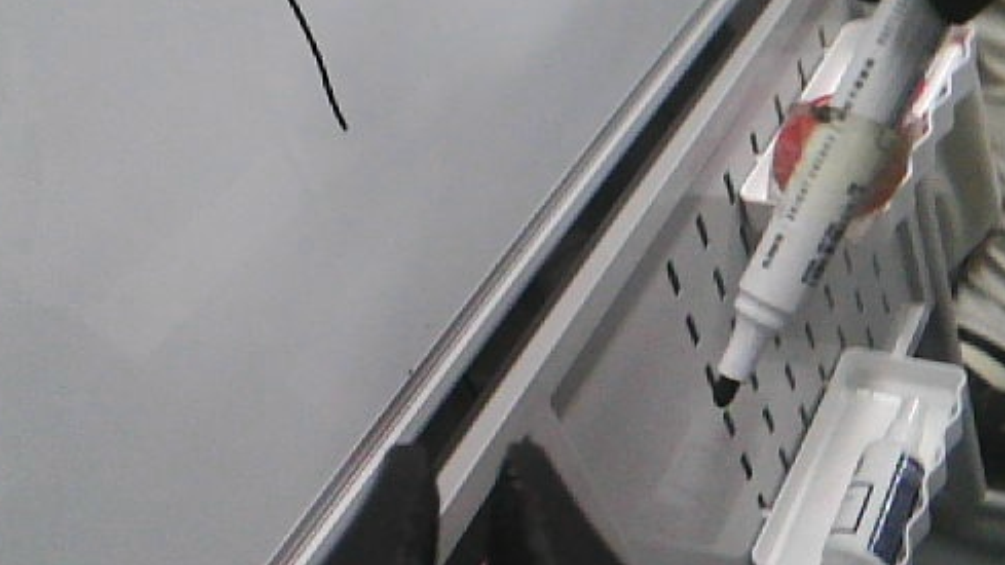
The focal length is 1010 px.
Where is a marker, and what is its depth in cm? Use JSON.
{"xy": [843, 159], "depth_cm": 20.6}
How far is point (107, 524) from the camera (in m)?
0.297
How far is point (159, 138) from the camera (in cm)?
29.9
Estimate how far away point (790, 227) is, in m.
0.211
